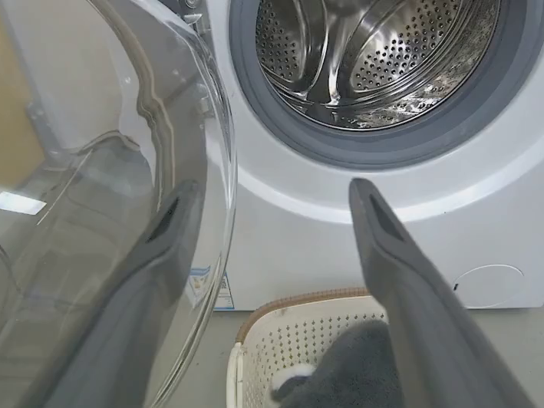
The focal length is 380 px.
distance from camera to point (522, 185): 473 millimetres
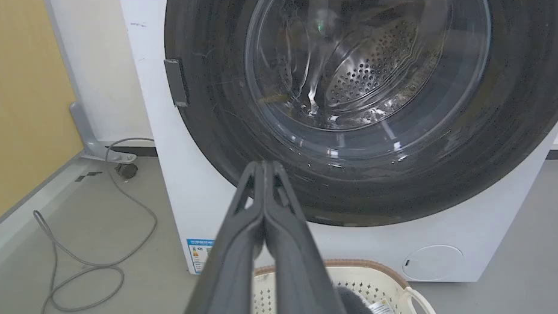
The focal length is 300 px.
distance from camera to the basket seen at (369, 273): 517 millimetres
